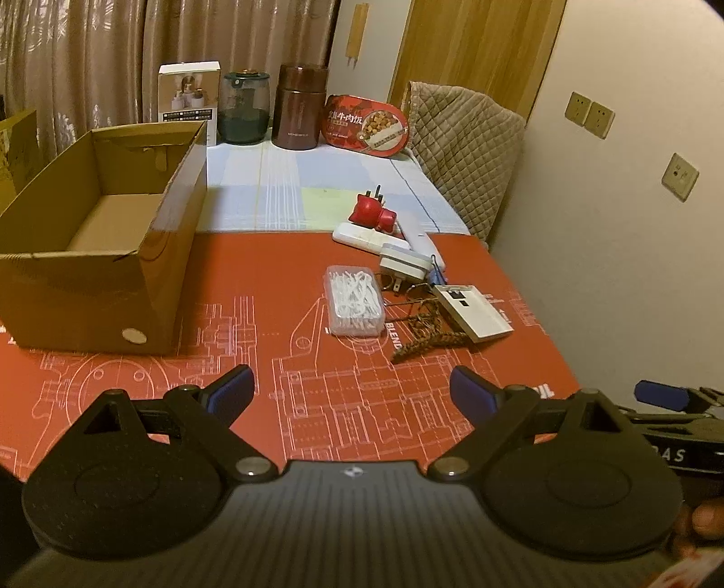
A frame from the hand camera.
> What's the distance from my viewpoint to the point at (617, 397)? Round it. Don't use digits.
twenty-seven inches
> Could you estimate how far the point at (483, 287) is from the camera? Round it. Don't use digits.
nineteen inches
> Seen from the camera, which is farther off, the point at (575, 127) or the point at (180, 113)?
the point at (575, 127)
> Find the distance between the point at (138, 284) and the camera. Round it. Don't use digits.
nine inches
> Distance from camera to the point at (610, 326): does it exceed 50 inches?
no
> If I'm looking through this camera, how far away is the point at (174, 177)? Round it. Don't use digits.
twelve inches
